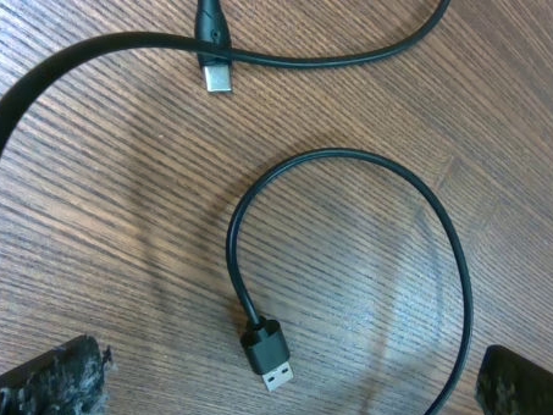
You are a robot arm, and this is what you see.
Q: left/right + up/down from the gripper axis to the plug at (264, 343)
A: 0.4 inches left and 1.2 inches down
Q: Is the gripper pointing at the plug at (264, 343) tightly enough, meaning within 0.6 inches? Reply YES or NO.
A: NO
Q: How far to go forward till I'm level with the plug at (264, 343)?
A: 1.5 inches
